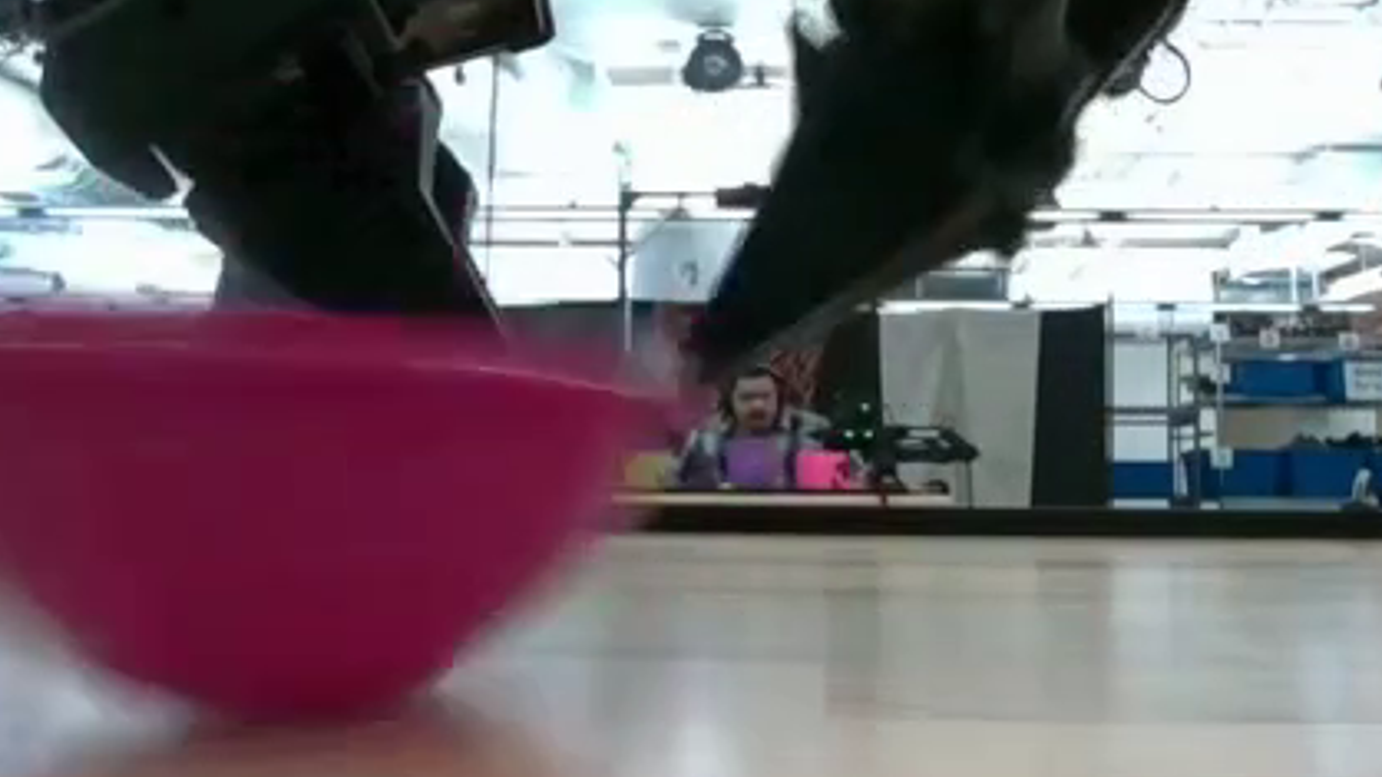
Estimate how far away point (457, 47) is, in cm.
32.1
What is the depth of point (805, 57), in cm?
23.6
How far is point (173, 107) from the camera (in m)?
0.201
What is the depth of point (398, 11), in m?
0.285
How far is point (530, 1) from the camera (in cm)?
30.7
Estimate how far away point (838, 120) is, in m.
0.248
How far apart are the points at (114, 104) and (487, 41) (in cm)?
13.6
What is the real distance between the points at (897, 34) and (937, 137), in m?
0.023
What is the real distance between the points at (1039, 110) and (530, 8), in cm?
15.3
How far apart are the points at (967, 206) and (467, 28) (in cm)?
16.5
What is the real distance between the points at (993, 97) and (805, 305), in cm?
7.7
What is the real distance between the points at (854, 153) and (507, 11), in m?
0.124
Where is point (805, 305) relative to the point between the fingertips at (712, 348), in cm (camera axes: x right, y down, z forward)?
2.3, -1.0, -1.4
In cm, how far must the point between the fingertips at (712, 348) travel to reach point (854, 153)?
5.9
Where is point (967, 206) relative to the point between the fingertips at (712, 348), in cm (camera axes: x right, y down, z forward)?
5.9, -3.0, -3.1
